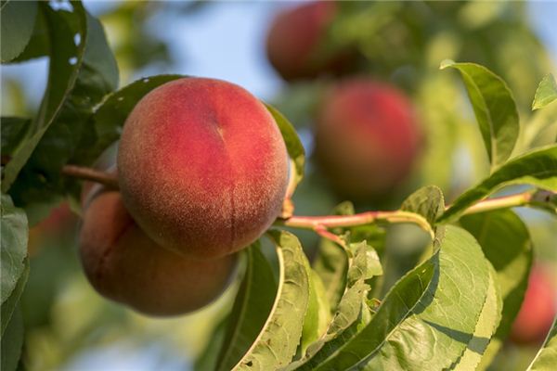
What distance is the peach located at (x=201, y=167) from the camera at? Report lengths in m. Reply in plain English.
Maybe 0.55 m.

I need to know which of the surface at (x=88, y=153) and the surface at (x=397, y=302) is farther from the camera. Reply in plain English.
The surface at (x=88, y=153) is deeper.

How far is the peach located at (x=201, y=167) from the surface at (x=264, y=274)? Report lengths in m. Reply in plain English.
0.08 m or so.

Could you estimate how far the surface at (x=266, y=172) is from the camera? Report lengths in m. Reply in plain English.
Somewhere near 0.57 m.

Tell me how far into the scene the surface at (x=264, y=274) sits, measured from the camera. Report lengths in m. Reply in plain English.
I'd estimate 0.62 m.

